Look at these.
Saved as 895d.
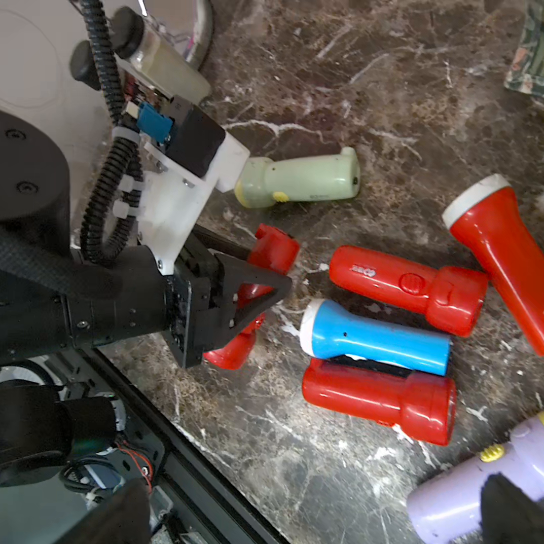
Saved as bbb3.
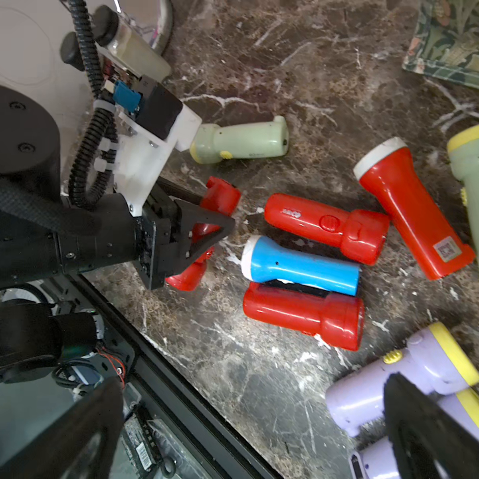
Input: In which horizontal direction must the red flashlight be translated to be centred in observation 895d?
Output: Left.
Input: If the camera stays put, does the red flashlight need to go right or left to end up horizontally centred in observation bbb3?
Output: Left.
